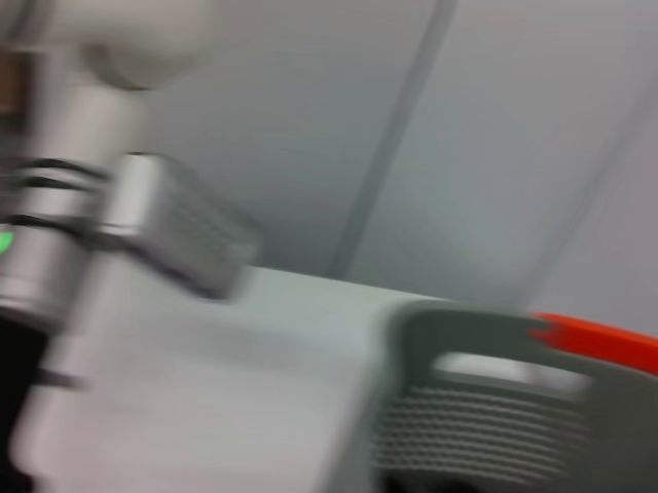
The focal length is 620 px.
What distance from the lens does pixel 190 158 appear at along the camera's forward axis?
27.90 inches

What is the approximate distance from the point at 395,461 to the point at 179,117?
426 millimetres

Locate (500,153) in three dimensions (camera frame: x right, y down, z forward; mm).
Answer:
(186, -110, 704)

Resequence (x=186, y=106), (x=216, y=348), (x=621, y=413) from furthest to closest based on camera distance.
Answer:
(x=186, y=106), (x=216, y=348), (x=621, y=413)

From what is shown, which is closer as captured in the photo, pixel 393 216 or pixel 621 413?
pixel 621 413

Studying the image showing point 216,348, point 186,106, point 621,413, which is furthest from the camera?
point 186,106

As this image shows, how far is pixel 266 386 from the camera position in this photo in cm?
55.0

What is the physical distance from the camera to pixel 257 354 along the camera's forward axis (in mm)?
578

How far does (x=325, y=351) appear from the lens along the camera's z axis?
23.80 inches

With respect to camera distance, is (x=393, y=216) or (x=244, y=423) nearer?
(x=244, y=423)

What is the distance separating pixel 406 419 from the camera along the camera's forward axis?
1.473 feet

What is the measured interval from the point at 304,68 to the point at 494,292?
38.1 cm

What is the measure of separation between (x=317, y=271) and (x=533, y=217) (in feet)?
0.898

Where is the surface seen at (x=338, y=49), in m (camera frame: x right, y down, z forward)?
(0.004, -0.205, 0.637)

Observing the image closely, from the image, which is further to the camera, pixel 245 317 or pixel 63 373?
pixel 245 317

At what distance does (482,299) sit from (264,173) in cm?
33.5

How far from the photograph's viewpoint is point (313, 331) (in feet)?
2.045

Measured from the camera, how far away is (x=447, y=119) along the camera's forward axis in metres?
0.681

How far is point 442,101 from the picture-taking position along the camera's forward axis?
26.33 inches

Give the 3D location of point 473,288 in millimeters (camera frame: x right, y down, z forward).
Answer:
(181, 49, 815)

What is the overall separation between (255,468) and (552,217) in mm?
469

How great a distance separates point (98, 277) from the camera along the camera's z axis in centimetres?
60.4

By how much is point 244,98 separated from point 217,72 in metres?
0.037
